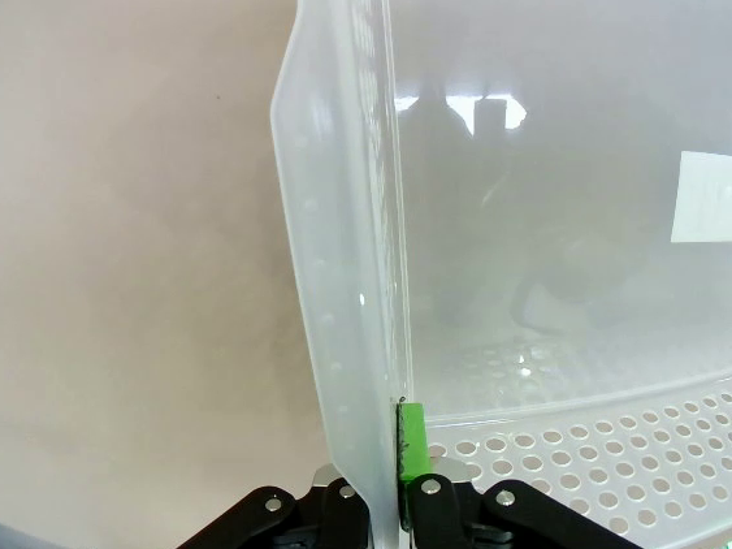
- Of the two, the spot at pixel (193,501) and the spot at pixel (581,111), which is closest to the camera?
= spot at pixel (581,111)
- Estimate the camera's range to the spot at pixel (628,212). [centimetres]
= 16
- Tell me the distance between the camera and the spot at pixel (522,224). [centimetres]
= 16
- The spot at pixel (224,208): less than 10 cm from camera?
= no
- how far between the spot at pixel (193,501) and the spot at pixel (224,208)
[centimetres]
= 18
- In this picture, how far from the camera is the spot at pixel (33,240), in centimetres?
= 17
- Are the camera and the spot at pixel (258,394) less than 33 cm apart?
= yes
